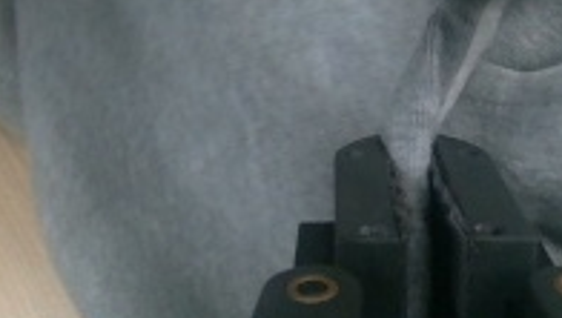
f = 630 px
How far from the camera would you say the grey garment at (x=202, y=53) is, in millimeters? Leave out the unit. 156
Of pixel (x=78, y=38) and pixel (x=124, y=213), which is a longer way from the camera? pixel (x=78, y=38)
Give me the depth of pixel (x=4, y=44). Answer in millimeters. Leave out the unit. 187
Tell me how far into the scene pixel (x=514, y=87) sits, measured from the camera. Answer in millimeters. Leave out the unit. 103
